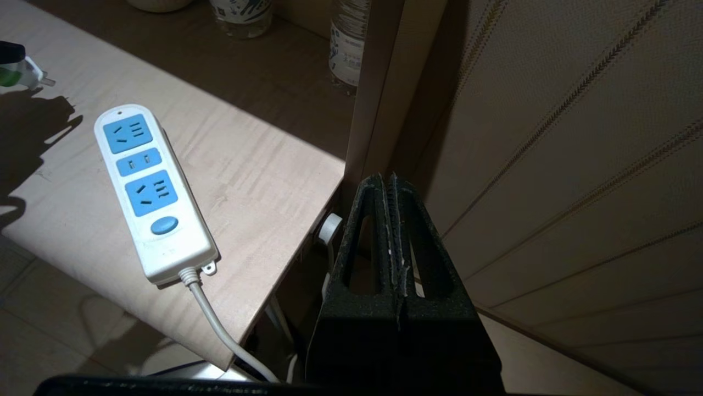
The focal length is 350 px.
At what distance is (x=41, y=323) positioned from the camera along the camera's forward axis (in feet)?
3.493

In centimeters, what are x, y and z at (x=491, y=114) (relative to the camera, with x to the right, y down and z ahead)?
(20.3, -12.4, 52.1)

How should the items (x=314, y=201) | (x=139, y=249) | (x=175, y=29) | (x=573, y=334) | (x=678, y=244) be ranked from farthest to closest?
1. (x=573, y=334)
2. (x=678, y=244)
3. (x=175, y=29)
4. (x=314, y=201)
5. (x=139, y=249)

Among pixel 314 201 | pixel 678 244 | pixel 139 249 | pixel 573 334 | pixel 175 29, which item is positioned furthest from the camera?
pixel 573 334

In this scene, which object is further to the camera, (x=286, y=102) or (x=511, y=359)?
(x=511, y=359)

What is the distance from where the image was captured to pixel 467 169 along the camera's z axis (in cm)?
64.1

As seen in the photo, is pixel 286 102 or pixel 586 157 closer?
pixel 286 102

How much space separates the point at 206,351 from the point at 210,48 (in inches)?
13.47

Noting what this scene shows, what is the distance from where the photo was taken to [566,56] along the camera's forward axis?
1.334 feet

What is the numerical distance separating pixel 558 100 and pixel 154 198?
473mm

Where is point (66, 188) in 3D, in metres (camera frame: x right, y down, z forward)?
(-0.264, -0.009, 0.328)

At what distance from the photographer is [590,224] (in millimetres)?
604

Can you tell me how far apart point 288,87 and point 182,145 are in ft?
0.442

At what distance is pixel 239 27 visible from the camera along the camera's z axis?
1.400 feet

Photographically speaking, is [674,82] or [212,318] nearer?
[212,318]

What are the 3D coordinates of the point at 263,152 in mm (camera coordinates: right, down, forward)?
(-91, -48, 367)

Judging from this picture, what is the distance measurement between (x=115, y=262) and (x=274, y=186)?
0.149 m

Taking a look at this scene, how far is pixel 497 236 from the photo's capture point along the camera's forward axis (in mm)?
770

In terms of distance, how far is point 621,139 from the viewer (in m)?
0.455

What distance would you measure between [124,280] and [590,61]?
1.706ft

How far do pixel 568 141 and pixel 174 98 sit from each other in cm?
50.6

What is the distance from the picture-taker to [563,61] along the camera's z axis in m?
0.413

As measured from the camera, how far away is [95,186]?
1.088 feet
